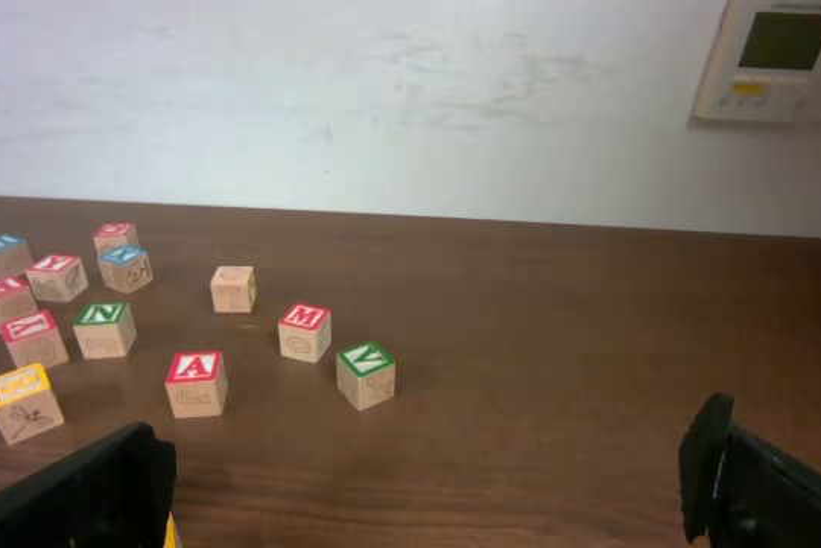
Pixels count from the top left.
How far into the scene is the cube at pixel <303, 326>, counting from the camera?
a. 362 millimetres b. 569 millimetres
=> a. 362 millimetres
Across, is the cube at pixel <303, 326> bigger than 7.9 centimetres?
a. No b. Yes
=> a. No
